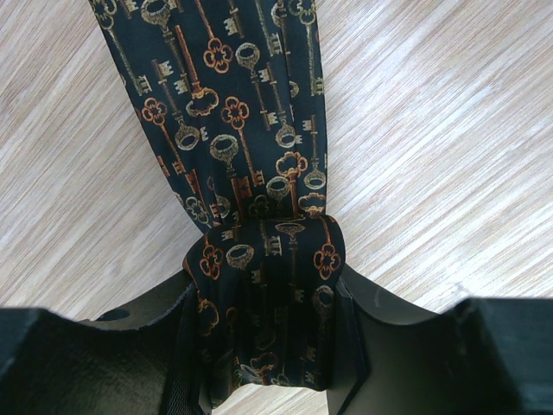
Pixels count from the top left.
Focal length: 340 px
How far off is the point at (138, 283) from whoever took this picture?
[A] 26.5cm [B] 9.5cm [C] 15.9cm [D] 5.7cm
[C] 15.9cm
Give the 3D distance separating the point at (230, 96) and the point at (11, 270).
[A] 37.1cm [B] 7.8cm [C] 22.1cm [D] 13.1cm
[D] 13.1cm
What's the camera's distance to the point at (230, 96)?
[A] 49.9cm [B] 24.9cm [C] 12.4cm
[C] 12.4cm
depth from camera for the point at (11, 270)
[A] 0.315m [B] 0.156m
[B] 0.156m
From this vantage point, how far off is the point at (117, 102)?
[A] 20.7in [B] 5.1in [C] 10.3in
[B] 5.1in
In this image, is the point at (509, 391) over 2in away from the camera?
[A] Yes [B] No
[B] No
